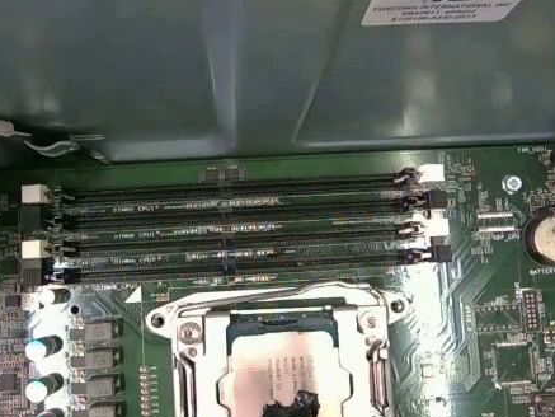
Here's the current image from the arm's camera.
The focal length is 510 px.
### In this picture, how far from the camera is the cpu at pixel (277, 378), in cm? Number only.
18.8

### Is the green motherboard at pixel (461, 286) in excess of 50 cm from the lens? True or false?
False

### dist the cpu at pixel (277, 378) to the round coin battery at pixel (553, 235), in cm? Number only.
12.4

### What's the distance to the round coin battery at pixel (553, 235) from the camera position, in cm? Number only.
20.6

